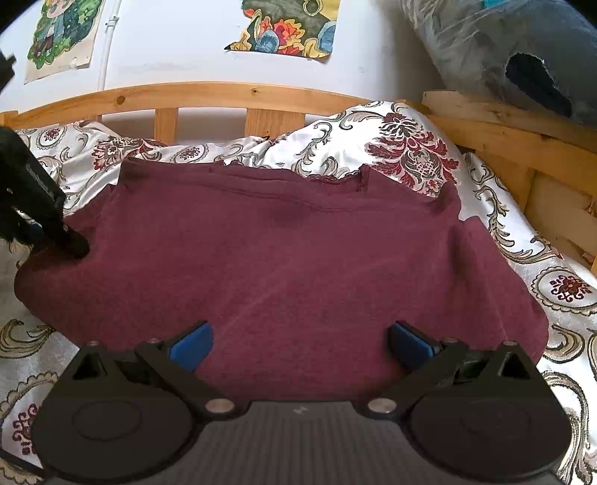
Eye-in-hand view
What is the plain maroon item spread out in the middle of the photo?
A piece of cloth, likely a garment
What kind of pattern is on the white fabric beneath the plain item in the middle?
It has an ornate pattern of dark red floral motifs and brownish curling scrolls.
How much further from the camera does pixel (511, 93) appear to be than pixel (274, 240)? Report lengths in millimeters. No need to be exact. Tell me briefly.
The extra depth of pixel (511, 93) over pixel (274, 240) is 41 mm.
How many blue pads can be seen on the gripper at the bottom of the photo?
There are two blue pads.
